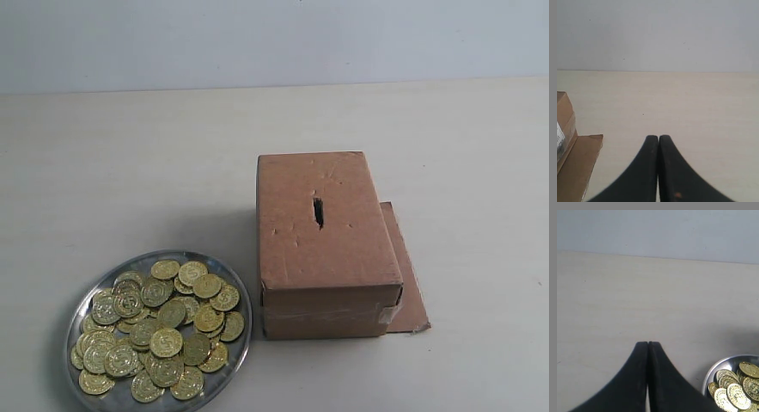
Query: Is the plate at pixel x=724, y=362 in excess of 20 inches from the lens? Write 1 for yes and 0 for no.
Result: 0
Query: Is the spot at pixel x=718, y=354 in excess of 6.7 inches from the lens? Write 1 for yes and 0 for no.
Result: 1
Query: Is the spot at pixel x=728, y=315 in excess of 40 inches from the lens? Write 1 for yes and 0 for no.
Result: 0
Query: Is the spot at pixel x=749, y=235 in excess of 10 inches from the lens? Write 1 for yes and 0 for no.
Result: 1
